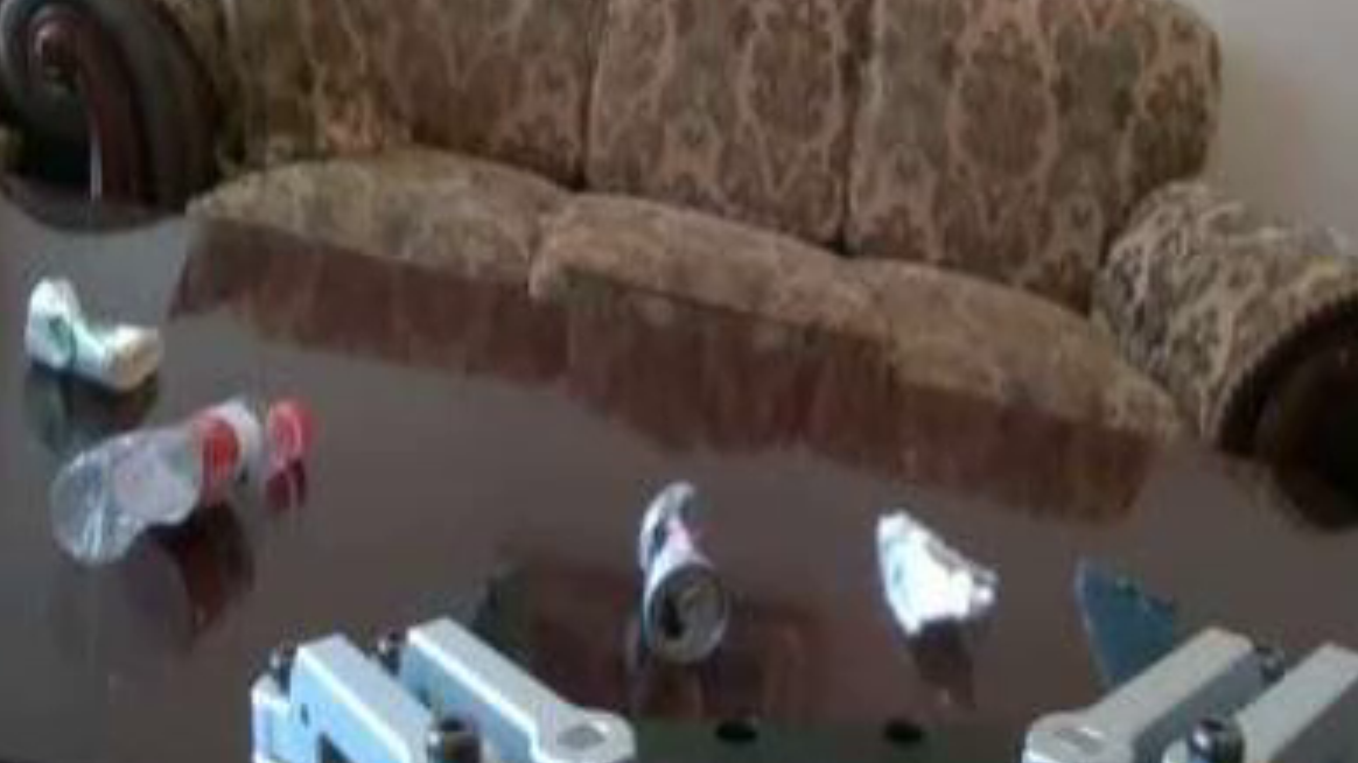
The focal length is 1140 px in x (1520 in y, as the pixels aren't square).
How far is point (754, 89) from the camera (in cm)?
233.7
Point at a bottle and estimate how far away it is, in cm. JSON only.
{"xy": [152, 477], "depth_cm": 71.0}
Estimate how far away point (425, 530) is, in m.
0.838
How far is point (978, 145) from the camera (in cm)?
234.7
